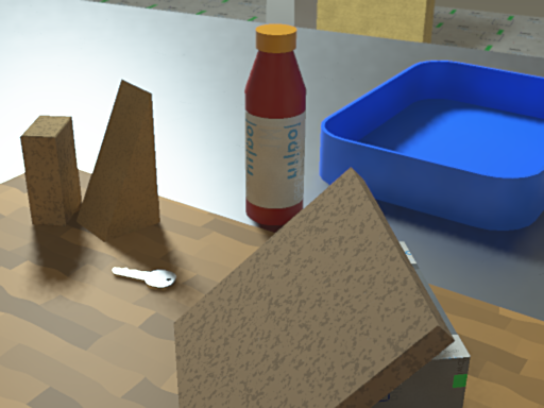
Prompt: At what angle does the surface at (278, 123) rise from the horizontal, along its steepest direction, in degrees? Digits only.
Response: 90

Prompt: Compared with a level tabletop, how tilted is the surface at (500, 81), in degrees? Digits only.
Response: 90

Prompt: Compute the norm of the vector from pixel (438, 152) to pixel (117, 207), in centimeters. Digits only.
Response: 31.2

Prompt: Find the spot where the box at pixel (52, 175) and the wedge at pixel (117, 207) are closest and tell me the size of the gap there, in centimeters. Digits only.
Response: 0.5

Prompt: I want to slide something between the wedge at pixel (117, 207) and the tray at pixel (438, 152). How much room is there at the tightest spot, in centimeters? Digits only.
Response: 15.3

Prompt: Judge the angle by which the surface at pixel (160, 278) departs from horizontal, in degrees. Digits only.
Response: 1

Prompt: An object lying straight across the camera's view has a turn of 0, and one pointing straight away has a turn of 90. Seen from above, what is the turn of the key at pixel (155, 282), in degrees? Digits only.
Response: 20

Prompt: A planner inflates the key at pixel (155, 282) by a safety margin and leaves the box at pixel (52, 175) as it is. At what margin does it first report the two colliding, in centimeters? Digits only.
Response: 8.1

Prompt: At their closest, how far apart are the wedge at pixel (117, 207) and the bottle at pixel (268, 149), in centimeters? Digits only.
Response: 6.8

